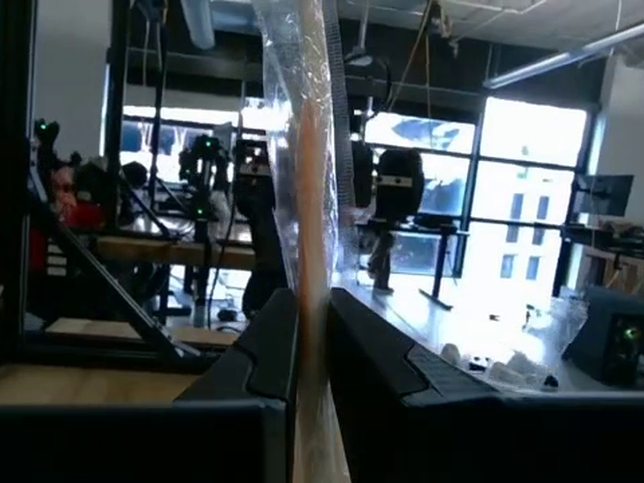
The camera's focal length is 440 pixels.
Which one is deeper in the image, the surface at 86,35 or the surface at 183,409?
surface at 86,35
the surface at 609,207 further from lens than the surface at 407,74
no
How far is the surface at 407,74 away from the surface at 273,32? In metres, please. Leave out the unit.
4.85
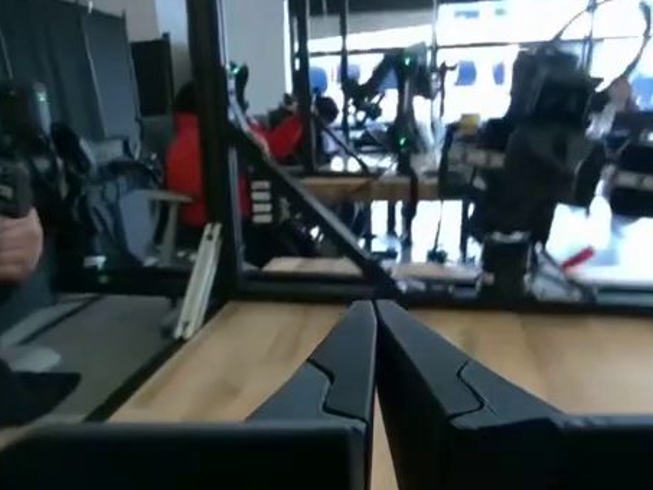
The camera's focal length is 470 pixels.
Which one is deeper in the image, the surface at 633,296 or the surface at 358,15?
surface at 358,15
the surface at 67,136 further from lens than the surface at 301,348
yes
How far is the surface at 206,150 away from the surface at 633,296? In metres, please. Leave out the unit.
0.54
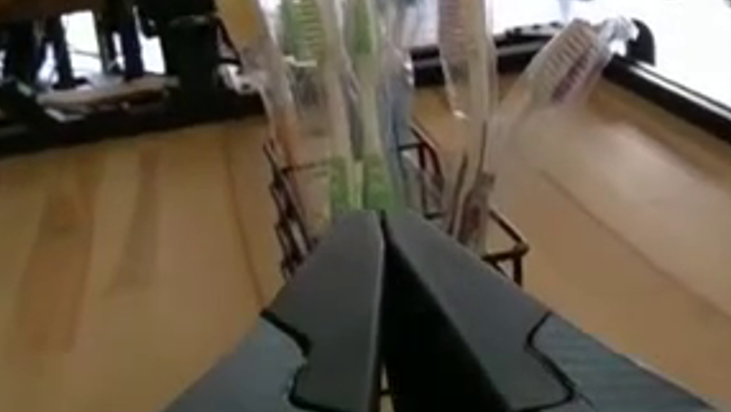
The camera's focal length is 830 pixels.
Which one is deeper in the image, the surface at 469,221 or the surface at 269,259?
surface at 269,259
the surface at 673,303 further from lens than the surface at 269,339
yes
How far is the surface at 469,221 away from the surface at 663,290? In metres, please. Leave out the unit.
0.18
